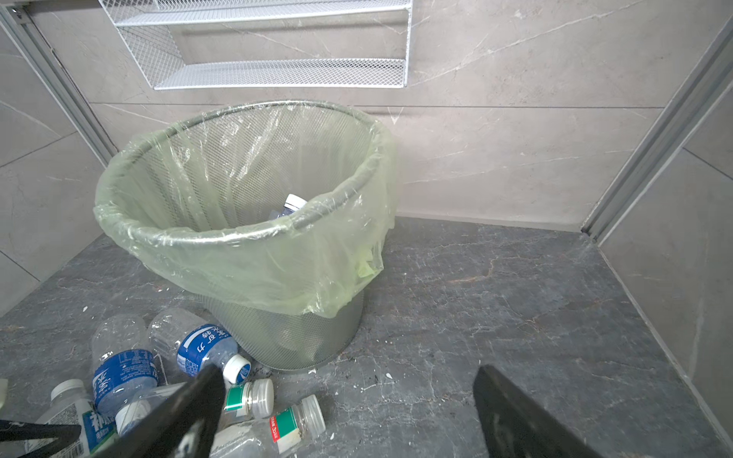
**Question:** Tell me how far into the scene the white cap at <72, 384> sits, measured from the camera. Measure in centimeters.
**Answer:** 34.2 centimeters

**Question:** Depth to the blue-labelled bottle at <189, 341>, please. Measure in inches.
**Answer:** 13.9 inches

